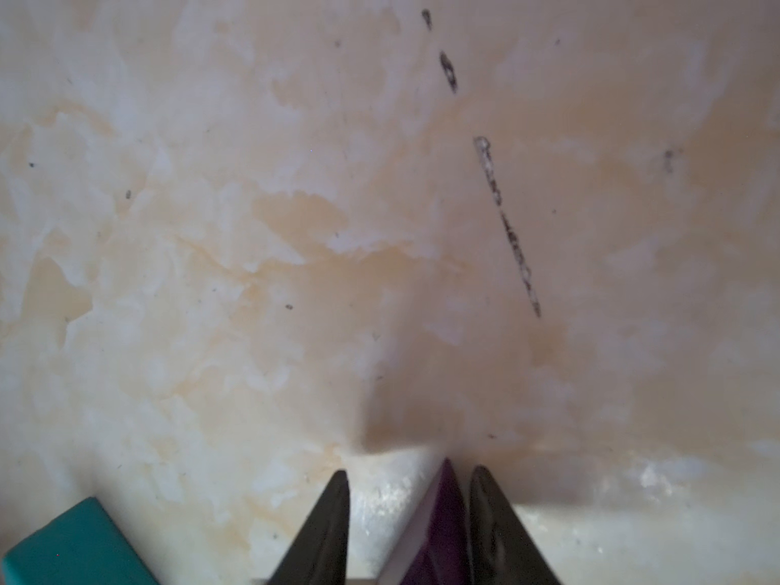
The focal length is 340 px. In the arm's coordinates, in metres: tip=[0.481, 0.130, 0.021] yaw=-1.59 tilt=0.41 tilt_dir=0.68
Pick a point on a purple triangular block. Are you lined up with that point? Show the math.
Purple triangular block: pixel (438, 538)
Going straight down, the gripper lands at: (409, 475)
Gap right in the picture: about 0.012 m
Gap up in the picture: about 0.001 m
Picture right, in the arm's axes = (cos(yaw), sin(yaw)) = (cos(-1.59), sin(-1.59)) = (-0.019, -1.000)
Picture up, in the arm's axes = (-sin(yaw), cos(yaw)) = (1.000, -0.019)
Move = gap right * picture right + gap up * picture up = 0.012 * (-0.019, -1.000) + 0.001 * (1.000, -0.019) = (0.001, -0.012) m
Target = tip + move = (0.481, 0.130) + (0.001, -0.012) = (0.482, 0.118) m
Length of the move = sqrt(0.001^2 + (-0.012)^2) = 0.012 m
Lined up (within 0.02 m)? 0.012 < 0.02, so yes
